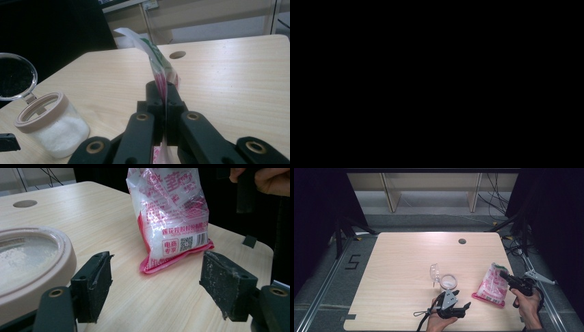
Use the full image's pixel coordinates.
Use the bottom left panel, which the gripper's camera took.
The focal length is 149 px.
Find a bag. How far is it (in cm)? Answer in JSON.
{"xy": [170, 212], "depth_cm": 24.0}
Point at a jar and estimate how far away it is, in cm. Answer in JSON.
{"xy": [33, 257], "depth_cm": 12.7}
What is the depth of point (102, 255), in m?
0.089
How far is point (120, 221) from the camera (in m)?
0.334
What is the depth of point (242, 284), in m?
0.068
